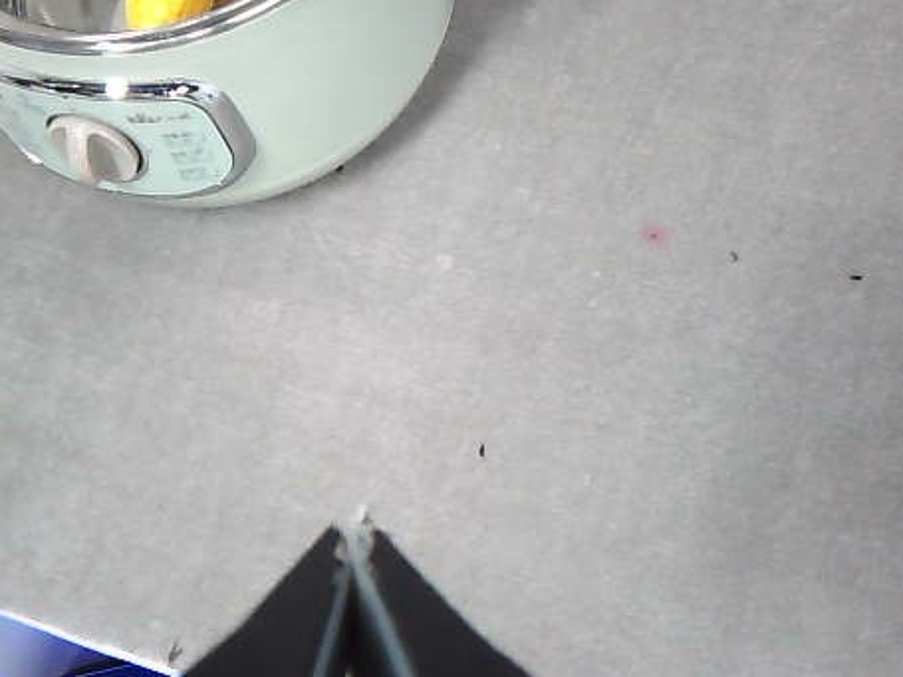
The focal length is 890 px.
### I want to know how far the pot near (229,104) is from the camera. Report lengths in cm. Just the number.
36.4

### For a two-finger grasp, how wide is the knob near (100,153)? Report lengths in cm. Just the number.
3.6

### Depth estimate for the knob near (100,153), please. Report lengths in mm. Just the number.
376

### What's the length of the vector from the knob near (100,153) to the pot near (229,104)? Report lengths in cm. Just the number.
5.9

